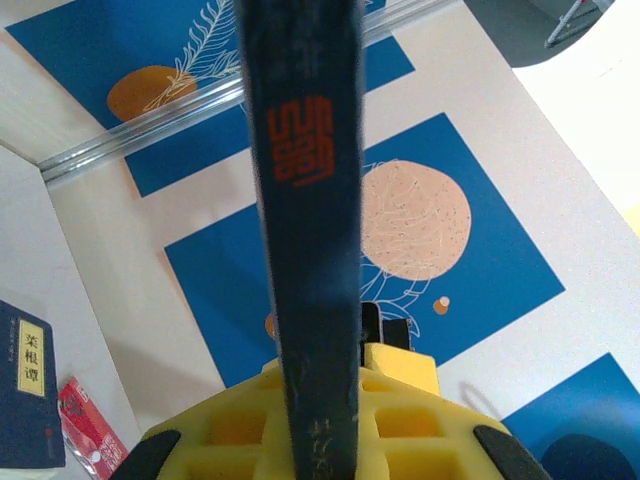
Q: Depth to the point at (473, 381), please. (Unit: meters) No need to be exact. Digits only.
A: 0.67
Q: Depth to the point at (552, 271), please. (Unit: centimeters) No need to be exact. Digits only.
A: 72
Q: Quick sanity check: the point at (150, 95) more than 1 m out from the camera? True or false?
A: False
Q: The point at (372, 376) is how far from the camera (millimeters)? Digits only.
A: 84
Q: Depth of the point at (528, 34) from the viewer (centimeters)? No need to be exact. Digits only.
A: 208
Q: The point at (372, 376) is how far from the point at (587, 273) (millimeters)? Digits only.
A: 805
